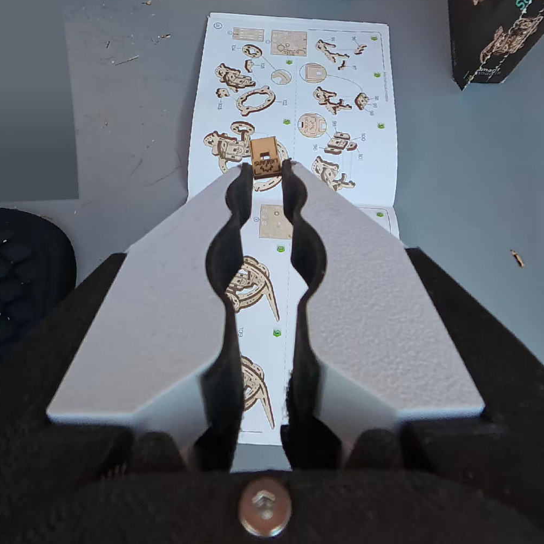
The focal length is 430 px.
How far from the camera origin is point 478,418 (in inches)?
2.67

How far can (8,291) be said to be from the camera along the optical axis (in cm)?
26.5

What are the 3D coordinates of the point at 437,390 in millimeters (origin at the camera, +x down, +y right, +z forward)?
(17, 25, 71)

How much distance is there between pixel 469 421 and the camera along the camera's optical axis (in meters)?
0.067

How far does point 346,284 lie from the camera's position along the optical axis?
88 millimetres

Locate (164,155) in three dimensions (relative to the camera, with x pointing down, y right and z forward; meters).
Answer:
(-0.086, -0.077, 0.299)

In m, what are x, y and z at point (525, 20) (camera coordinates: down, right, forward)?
(-0.151, 0.151, 0.236)

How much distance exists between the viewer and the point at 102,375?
7.3cm

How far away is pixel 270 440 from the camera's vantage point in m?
0.273

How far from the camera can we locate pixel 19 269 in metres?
0.267

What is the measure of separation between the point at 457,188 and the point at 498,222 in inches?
1.38

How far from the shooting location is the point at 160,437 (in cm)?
6.5

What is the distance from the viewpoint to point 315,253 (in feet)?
0.325
